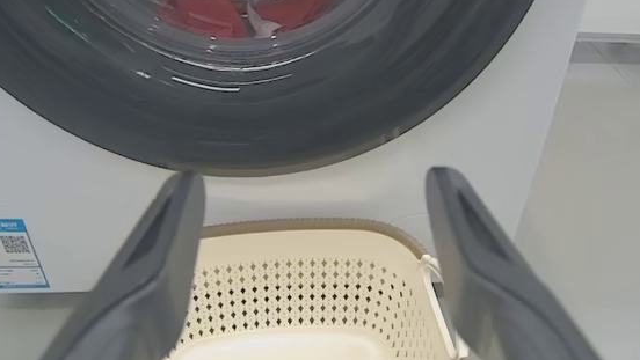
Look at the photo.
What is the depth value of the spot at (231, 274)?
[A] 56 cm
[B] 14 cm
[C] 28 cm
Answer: [A]
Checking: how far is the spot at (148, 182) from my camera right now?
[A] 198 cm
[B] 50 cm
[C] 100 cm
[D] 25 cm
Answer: [B]
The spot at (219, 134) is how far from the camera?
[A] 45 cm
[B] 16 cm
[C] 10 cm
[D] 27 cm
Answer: [A]
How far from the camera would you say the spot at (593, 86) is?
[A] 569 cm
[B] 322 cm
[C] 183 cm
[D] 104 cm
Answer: [D]
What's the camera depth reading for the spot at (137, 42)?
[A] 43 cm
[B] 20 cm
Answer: [A]
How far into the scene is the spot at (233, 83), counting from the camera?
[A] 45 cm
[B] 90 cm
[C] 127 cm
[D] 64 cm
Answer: [A]
